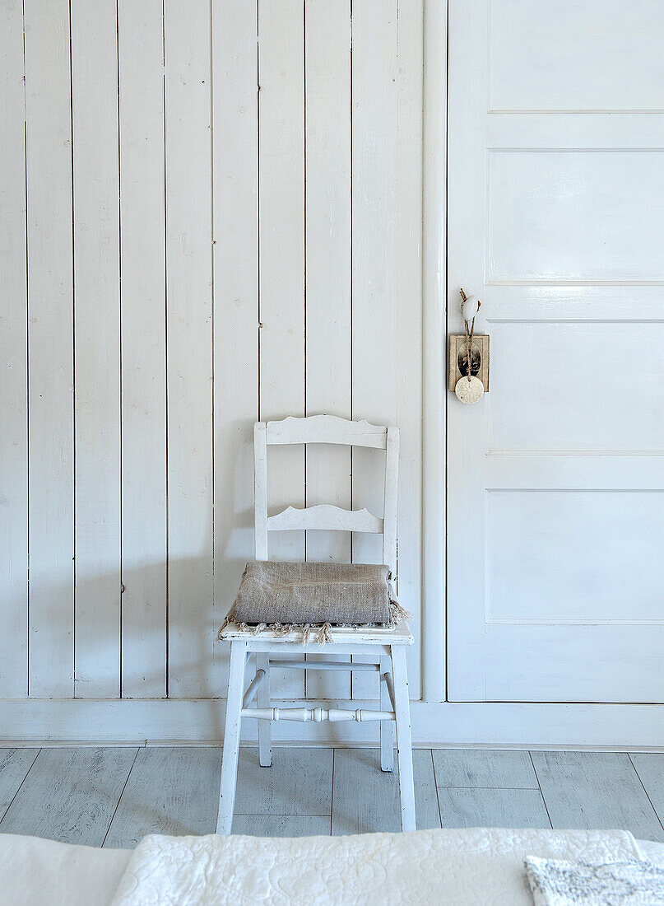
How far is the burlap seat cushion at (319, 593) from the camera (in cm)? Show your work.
Opposite edges: (237, 593), (389, 593)
Physical span: about 32.6 cm
Span in pixels = 389 - 237 = 152 px
Focal length: about 740 px
Distance from the camera = focal length * physical span / span in pixels = 740 * 32.6 / 152 = 158.7 cm
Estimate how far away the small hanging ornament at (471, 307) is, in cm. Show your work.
Opposite edges: (470, 296), (470, 404)
Physical span: about 28.1 cm
Span in pixels = 404 - 296 = 108 px
Distance from the camera = focal length * physical span / span in pixels = 740 * 28.1 / 108 = 192.5 cm
